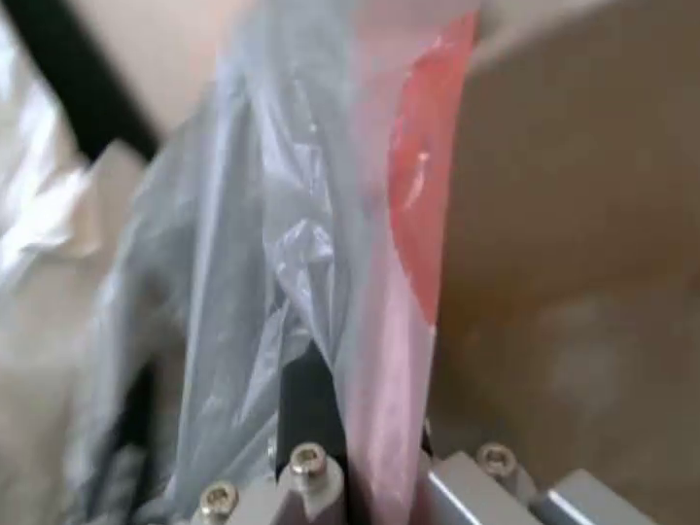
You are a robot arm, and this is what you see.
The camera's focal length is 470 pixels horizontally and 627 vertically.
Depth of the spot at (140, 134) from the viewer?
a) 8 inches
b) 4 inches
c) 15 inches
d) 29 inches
d
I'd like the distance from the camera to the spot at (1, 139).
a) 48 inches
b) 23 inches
b
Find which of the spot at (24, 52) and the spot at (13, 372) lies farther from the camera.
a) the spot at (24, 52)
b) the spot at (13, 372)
a
